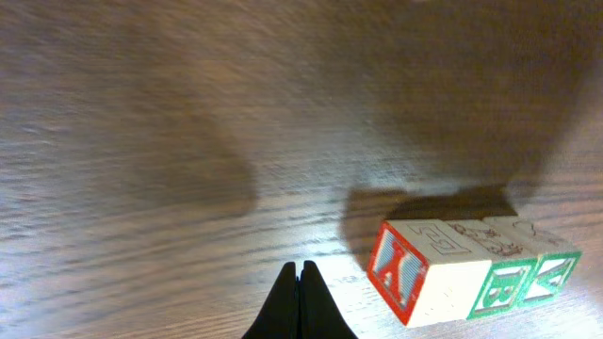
nearer of the surface at column 580, row 200 and the surface at column 343, row 198 = The surface at column 343, row 198
nearer of the surface at column 317, row 194 and the surface at column 17, row 138 = The surface at column 17, row 138
nearer of the surface at column 481, row 158 and the surface at column 297, row 128 = The surface at column 297, row 128
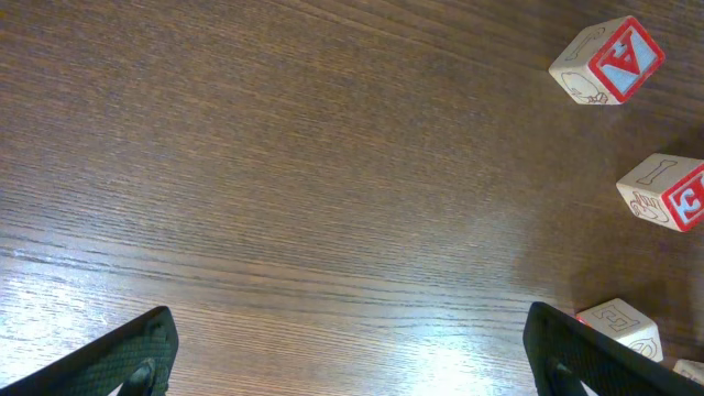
nearer of the surface at column 342, row 362 and the surface at column 386, row 78 = The surface at column 386, row 78
